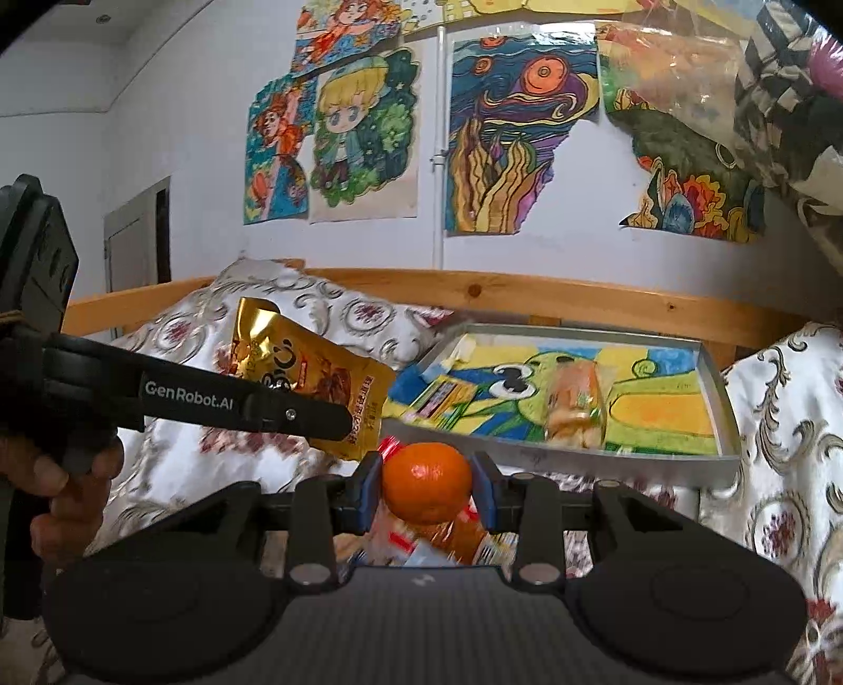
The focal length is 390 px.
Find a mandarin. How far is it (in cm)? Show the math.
Pixel: (425, 481)
Endpoints: (427, 443), (427, 525)
Apparent span = 525 − 443 = 82 px
Real span ≈ 2.7 cm
Depth = focal length × real span ÷ apparent span = 390 × 2.7 ÷ 82 = 12.8 cm
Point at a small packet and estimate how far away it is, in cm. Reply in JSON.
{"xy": [276, 353], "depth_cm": 17.7}
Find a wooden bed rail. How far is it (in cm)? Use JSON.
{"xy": [727, 324], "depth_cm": 40.1}
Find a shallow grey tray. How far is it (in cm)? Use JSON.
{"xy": [668, 469], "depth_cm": 26.0}
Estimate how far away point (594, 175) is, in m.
0.500
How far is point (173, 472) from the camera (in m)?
0.323
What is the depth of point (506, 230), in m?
0.588
